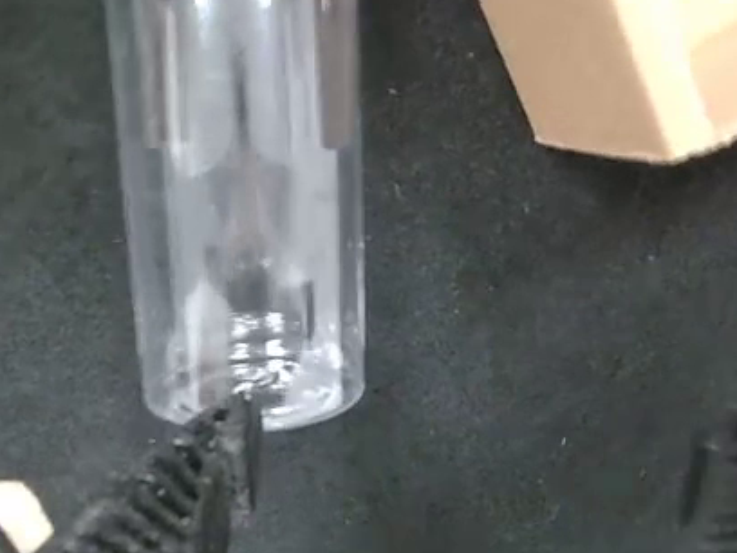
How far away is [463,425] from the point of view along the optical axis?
0.197 meters

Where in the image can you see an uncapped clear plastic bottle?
(237, 141)

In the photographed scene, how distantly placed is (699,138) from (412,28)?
69 millimetres

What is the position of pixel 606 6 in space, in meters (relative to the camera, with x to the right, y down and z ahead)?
(0.036, -0.041, 0.128)

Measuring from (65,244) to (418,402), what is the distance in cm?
8.6

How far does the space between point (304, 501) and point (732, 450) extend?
0.362 feet

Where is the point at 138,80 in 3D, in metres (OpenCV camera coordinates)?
(-0.039, -0.033, 0.139)

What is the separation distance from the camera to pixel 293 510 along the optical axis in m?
0.192

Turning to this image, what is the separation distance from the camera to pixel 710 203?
198 mm

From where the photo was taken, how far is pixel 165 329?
0.144 m

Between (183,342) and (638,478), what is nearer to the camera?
(183,342)

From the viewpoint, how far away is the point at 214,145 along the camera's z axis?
0.136m

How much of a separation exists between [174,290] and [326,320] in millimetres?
27

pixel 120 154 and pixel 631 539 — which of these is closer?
pixel 120 154

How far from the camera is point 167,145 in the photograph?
0.138 metres

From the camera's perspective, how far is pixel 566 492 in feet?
0.678

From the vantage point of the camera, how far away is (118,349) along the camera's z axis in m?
0.176
